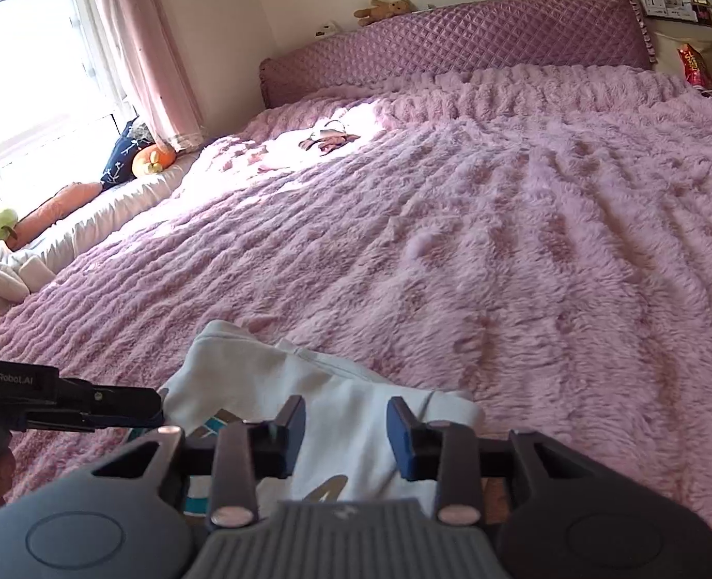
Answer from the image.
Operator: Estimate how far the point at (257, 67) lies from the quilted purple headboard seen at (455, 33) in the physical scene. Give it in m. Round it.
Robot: That's roughly 1.14 meters.
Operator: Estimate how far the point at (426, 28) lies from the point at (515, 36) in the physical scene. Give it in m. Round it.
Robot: That's roughly 0.42 meters.
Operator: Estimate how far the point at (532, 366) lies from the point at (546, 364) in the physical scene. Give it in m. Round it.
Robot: That's roughly 0.01 meters.
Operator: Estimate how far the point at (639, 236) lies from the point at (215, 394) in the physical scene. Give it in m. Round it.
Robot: That's roughly 0.41 meters.
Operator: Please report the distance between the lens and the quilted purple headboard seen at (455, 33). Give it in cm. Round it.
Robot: The camera is 144 centimeters from the quilted purple headboard seen at (455, 33).
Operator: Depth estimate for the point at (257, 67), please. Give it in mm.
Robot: Approximately 1929 millimeters.
